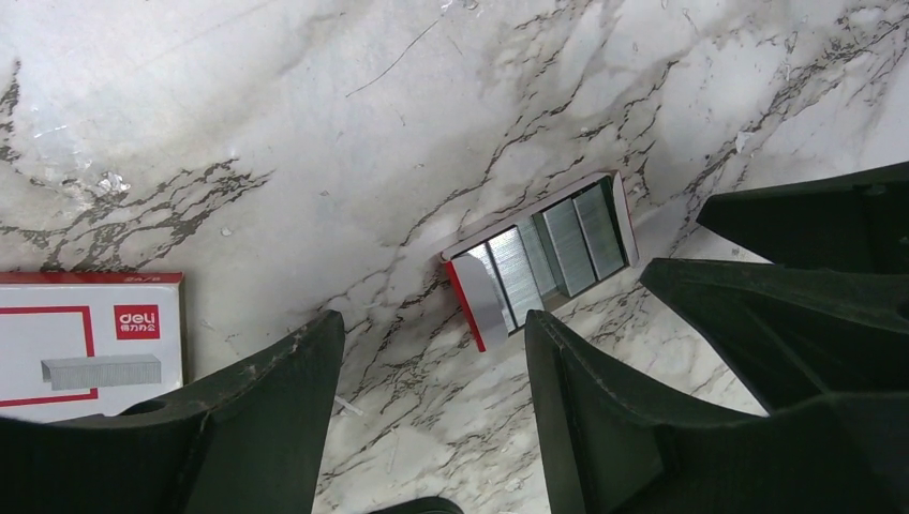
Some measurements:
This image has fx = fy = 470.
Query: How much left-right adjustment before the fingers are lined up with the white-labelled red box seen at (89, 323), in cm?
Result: Roughly 8.8 centimetres left for the white-labelled red box seen at (89, 323).
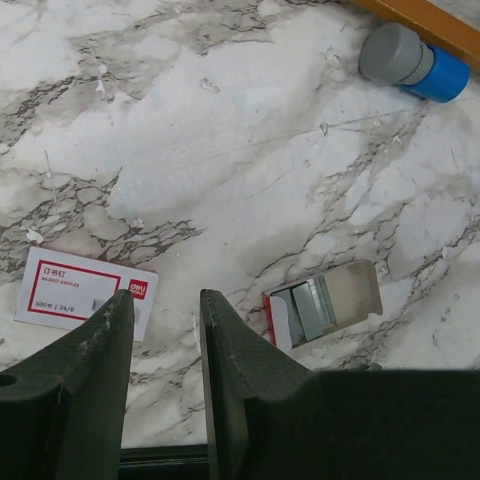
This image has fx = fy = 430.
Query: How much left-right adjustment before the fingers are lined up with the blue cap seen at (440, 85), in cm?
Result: Roughly 16.5 centimetres right for the blue cap seen at (440, 85).
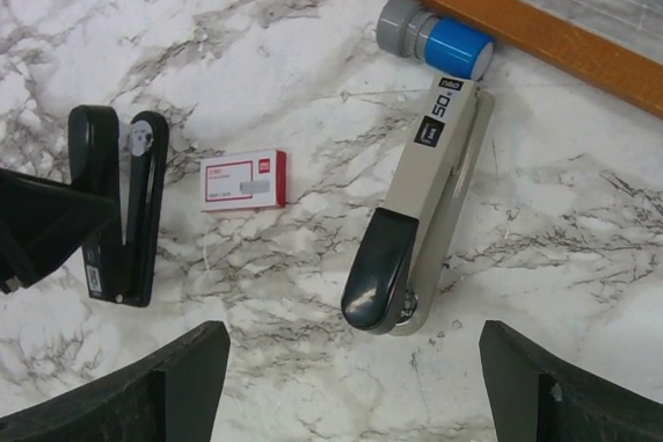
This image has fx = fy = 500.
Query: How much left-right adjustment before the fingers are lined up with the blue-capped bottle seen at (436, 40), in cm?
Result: Roughly 4.1 centimetres right for the blue-capped bottle seen at (436, 40).
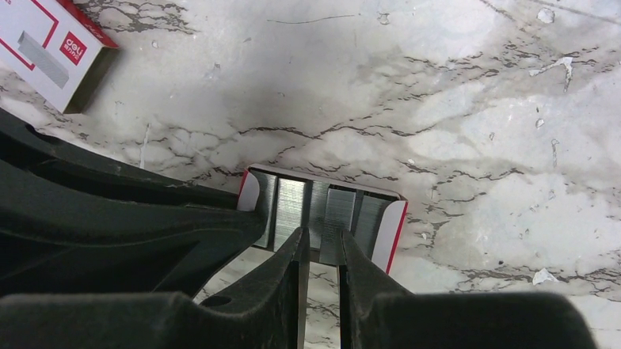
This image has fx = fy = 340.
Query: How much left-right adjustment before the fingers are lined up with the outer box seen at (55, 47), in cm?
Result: Roughly 11.5 centimetres left for the outer box seen at (55, 47).
